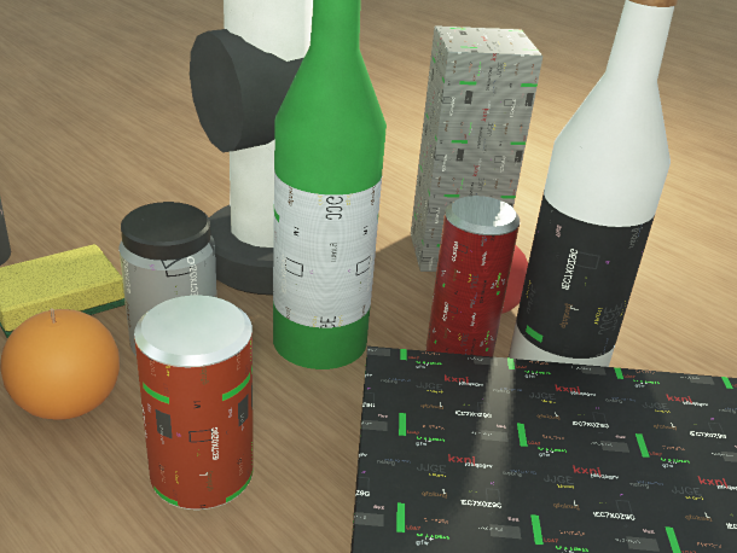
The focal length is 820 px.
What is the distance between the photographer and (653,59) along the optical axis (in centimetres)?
50.6

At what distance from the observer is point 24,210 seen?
0.803 m

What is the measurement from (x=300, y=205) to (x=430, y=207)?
0.635 feet

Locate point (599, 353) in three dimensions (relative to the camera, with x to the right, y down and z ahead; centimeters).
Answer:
(16.9, 5.6, 60.3)

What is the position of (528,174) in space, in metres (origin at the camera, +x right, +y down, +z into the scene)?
(0.184, -0.118, 0.956)

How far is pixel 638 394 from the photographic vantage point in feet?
1.814

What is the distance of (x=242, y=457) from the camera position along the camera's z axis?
19.68 inches

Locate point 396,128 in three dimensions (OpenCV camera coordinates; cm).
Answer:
(3.6, -18.6, 104.3)

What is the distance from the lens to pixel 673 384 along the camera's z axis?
0.564m

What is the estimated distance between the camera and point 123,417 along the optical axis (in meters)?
0.571

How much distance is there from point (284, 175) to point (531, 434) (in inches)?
9.21

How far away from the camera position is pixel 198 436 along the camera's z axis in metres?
0.469

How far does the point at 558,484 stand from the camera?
47.8 centimetres

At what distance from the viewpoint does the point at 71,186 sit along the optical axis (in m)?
0.852
